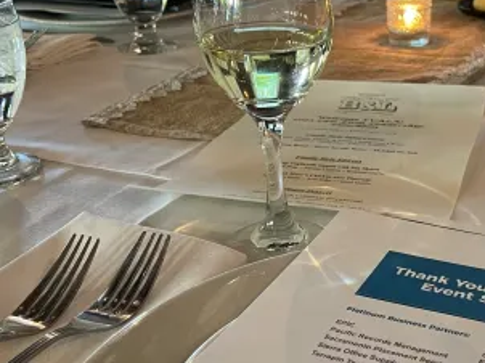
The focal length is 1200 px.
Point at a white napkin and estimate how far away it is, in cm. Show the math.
Location: (60, 48)
Edge pixels: (28, 58), (98, 42)
Apparent size = sqrt((98 - 28)**2 + (58 - 42)**2) = 72 px
True size ~ 7.2 cm
Depth = focal length * true size / apparent size = 1200 * 7.2 / 72 = 120.0 cm
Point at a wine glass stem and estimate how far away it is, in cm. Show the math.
Location: (275, 177)
Edge pixels: (270, 121), (280, 230)
Apparent size = sqrt((280 - 270)**2 + (230 - 121)**2) = 109 px
True size ~ 7.5 cm
Depth = focal length * true size / apparent size = 1200 * 7.5 / 109 = 82.6 cm
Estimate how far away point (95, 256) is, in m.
0.799
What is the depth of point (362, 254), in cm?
75.4
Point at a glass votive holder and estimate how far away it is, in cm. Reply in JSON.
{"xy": [408, 15], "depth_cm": 123.2}
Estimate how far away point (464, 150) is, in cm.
92.1
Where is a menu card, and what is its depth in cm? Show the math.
Location: (354, 150)
Edge pixels: (164, 185), (476, 134)
Apparent size = sqrt((476 - 164)**2 + (185 - 134)**2) = 316 px
True size ~ 24.3 cm
Depth = focal length * true size / apparent size = 1200 * 24.3 / 316 = 92.3 cm
